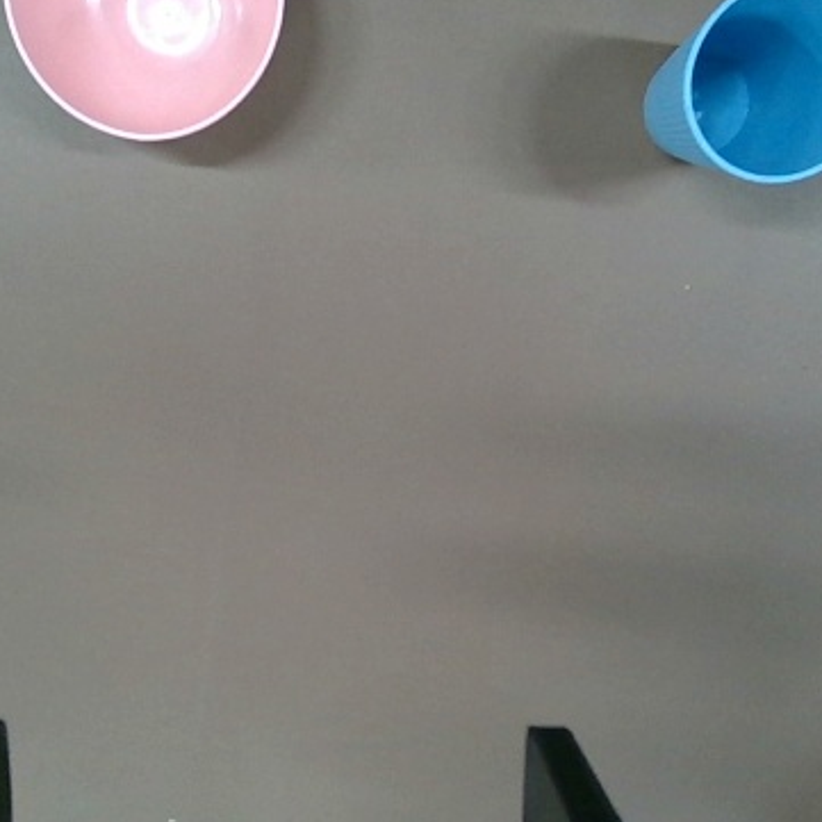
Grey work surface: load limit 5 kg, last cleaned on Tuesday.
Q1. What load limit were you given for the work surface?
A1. The work surface has a load limit of 5 kg.

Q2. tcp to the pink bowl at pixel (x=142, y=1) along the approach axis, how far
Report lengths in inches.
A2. The pink bowl at pixel (x=142, y=1): 12.8 inches.

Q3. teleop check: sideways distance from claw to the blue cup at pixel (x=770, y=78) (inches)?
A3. I'd say 9.1 inches to the right.

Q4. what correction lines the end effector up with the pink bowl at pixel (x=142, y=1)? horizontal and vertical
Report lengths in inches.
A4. Move 3.4 inches to the left and 9.7 inches up.

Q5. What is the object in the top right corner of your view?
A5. A blue cup

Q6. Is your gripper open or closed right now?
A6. My gripper is open.

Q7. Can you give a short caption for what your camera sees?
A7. Pink bowl and blue cup on a grey surface

